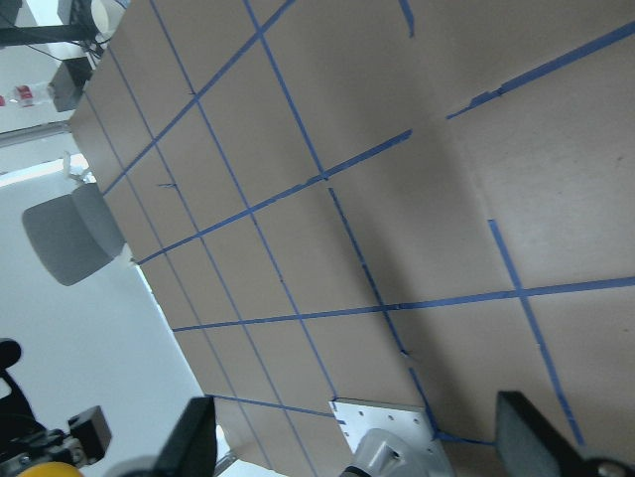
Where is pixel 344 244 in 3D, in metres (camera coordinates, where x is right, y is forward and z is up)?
(0.042, 0.774, -0.011)

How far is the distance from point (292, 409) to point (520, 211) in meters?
0.804

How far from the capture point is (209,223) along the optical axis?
3.472 ft

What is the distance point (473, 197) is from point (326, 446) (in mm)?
764

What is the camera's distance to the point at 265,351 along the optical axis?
1.115m

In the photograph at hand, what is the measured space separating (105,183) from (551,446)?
1.486 metres

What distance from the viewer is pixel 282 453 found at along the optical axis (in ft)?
4.191

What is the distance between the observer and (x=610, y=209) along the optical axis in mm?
474

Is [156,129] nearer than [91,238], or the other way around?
[156,129]

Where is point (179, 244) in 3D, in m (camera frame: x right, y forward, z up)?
(-0.371, 1.218, -0.017)

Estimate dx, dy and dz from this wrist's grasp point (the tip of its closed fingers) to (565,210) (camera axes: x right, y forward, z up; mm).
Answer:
(258, 346, 89)

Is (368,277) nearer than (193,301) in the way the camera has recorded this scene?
Yes

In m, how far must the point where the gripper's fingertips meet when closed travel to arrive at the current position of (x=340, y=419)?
0.880

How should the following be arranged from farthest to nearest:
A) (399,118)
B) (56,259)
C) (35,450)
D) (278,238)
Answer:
1. (56,259)
2. (278,238)
3. (399,118)
4. (35,450)

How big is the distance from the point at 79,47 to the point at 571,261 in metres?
1.362

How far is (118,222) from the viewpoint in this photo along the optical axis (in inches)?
57.24

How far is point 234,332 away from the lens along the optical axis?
1189 mm

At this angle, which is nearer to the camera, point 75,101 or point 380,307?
point 380,307

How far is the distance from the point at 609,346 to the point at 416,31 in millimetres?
429

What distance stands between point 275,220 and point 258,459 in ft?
2.949

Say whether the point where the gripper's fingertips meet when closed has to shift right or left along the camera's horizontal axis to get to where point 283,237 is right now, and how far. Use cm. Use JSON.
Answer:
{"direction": "left", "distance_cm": 8.1}

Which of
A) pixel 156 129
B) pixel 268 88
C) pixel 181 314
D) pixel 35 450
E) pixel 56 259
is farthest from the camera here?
pixel 56 259

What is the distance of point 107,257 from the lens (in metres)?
2.284

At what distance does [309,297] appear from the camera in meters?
0.904

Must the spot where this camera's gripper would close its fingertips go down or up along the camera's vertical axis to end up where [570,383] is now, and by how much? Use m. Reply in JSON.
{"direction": "down", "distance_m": 0.125}

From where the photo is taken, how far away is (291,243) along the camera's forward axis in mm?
874

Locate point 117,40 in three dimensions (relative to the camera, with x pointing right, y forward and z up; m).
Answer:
(-0.451, 1.028, 0.442)
